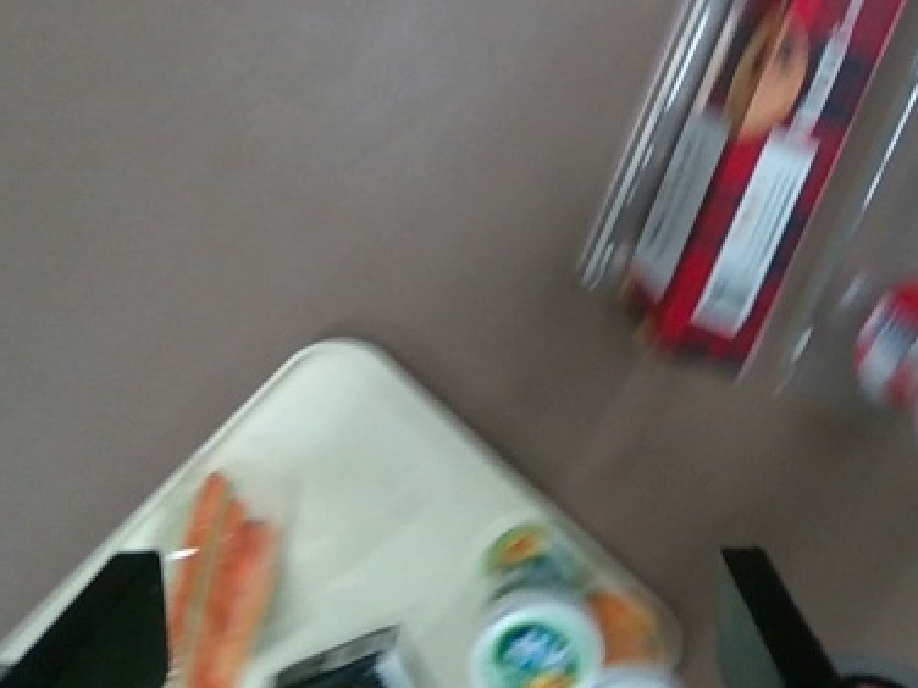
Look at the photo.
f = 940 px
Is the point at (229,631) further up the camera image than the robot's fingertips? No.
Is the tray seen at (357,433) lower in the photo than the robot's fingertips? No.
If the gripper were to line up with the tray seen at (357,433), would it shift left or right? Aligning the TCP with the tray seen at (357,433) requires a shift to the left.
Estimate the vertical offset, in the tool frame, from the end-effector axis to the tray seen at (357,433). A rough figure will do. The up/down offset of the tray seen at (357,433) from the tool axis, in the gripper's own frame, is 9 centimeters down.
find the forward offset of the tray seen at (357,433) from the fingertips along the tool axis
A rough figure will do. Moving straight along its axis, the tool tip reaches the level of the tray seen at (357,433) after 32 centimeters.
